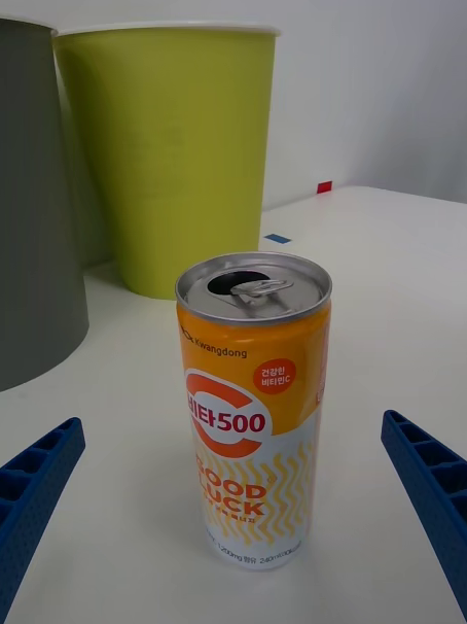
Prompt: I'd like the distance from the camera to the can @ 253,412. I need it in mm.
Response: 131 millimeters.

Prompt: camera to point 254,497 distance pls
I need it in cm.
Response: 15.3 centimeters.

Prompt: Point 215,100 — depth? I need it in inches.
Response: 12.4 inches.

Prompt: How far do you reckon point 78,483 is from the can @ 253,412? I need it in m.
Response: 0.148 meters.

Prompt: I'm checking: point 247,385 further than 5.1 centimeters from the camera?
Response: Yes.

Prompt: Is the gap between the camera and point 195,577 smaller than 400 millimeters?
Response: Yes.

